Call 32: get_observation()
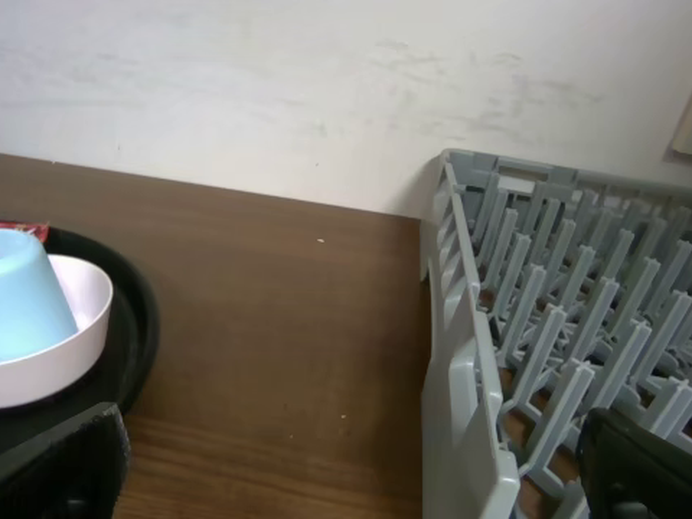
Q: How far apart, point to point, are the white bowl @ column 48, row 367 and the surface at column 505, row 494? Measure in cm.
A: 26.6cm
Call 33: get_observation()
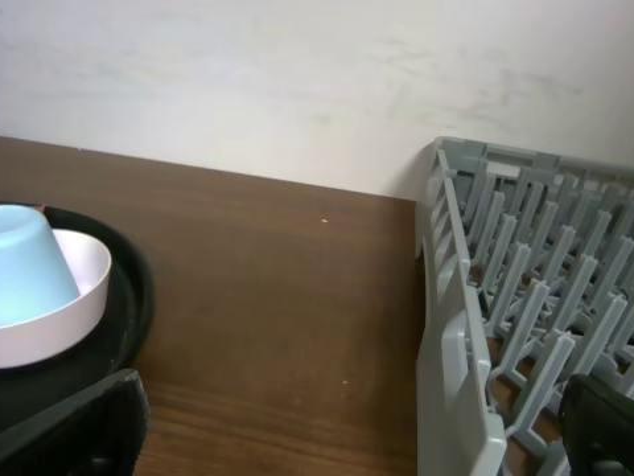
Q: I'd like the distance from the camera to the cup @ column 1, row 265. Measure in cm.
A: 26.7cm
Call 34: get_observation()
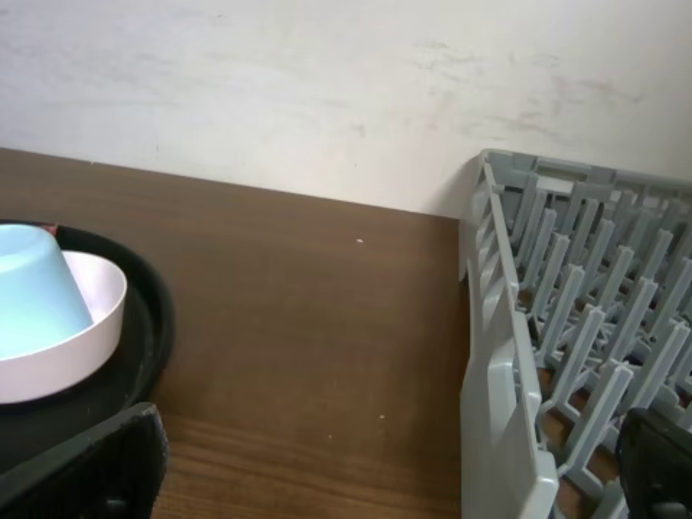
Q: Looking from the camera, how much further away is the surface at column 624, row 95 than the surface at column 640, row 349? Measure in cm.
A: 13.7cm
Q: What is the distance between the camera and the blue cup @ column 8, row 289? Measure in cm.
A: 27.0cm
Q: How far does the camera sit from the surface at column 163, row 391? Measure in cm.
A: 32.4cm
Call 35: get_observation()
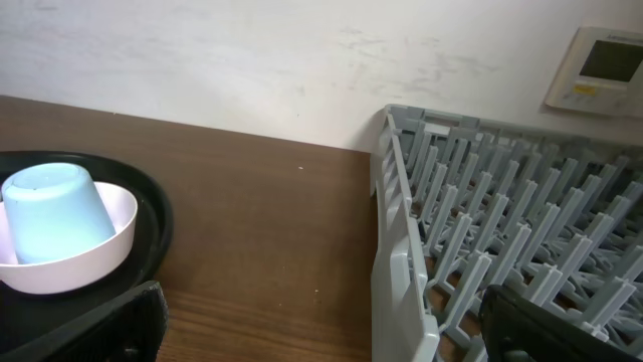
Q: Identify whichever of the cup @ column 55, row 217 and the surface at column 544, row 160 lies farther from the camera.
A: The surface at column 544, row 160
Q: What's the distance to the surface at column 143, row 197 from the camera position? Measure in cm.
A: 39.2cm
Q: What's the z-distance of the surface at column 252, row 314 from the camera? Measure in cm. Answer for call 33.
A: 37.5cm
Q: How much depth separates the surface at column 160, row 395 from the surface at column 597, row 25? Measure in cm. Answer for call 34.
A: 15.6cm
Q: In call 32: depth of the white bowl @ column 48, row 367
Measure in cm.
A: 28.4cm
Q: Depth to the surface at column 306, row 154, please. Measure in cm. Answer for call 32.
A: 59.4cm
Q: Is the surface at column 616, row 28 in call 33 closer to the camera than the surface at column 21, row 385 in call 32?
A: Nope
